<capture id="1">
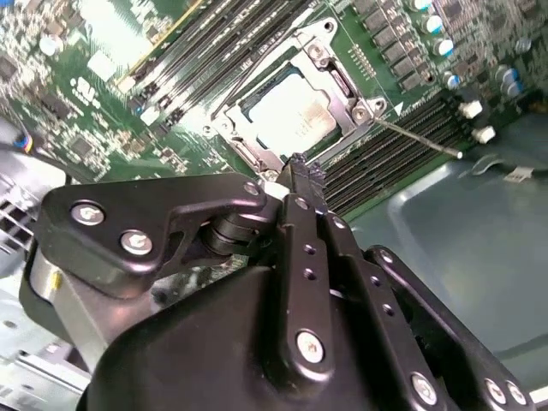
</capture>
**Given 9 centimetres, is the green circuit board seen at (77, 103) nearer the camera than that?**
no

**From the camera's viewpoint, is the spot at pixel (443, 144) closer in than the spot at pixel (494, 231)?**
no

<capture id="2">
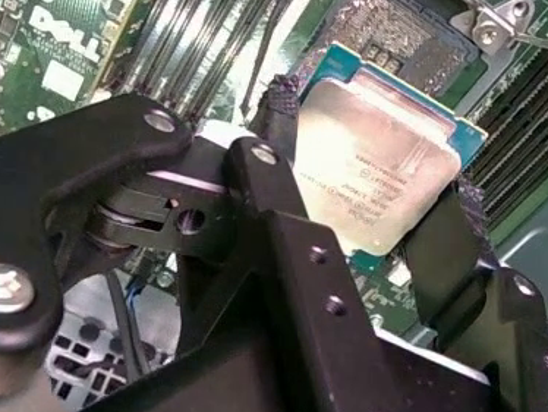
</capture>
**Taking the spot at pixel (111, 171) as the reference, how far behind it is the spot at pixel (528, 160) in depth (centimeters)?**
12.6

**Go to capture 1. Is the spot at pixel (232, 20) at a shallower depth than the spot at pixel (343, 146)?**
yes

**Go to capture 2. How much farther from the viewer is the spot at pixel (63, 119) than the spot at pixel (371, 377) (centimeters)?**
2.5

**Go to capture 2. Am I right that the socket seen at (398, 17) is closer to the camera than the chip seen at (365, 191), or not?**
no

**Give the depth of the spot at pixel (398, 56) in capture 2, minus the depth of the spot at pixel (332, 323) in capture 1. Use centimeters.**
13.2

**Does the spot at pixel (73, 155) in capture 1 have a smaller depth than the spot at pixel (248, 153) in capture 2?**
no

